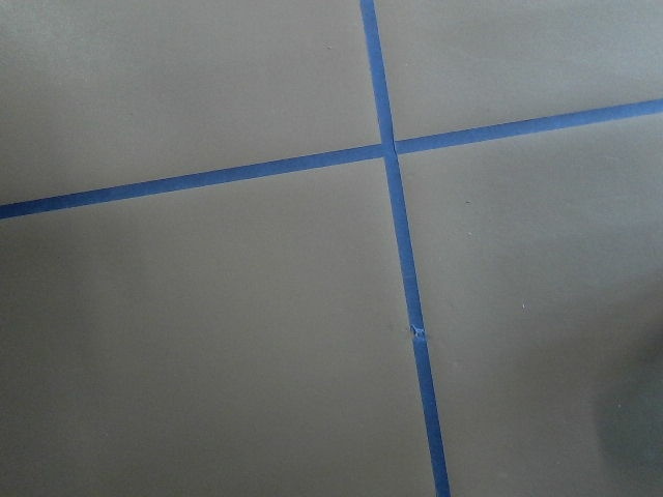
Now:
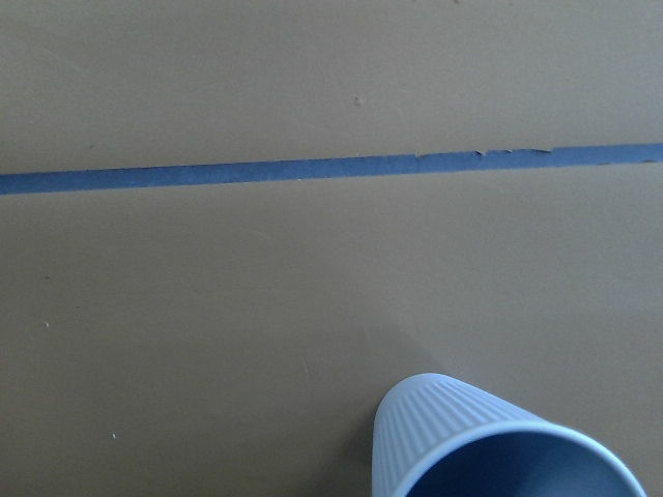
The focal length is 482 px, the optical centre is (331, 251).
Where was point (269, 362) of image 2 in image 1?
[626, 246]
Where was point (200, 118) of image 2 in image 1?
[560, 82]
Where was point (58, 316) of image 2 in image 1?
[477, 227]
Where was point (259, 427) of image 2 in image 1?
[623, 291]
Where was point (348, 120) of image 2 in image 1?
out of view
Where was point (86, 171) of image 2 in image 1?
[486, 127]
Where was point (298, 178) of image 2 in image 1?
[633, 116]
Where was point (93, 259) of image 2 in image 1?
[497, 186]
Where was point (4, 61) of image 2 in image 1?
[422, 58]
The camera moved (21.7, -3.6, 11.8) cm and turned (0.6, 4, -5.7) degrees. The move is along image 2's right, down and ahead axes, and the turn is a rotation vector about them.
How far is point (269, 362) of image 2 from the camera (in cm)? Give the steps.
In image 1: (626, 246)
Lens distortion: small
Corrected for the turn = (626, 246) rotated by (-0.6, -4, 5.7) degrees = (581, 278)
Shift in x = 581 - 269 = 312 px
Pixels from centre = 581 - 331 = 250 px
Depth = (focal length · move right - pixels from centre · move ahead) / shift = (482 · 21.7 - 250 · 11.8) / 312 = (10459.4 - 2950) / 312 = 7509.4 / 312 = 24.1 cm
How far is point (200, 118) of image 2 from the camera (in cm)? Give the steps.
In image 1: (560, 82)
Lens distortion: small
Corrected for the turn = (560, 82) rotated by (-0.6, -4, 5.7) degrees = (534, 114)
Shift in x = 534 - 200 = 334 px
Pixels from centre = 534 - 331 = 203 px
Depth = (focal length · move right - pixels from centre · move ahead) / shift = (482 · 21.7 - 203 · 11.8) / 334 = (10459.4 - 2395.4) / 334 = 8064 / 334 = 24.1 cm
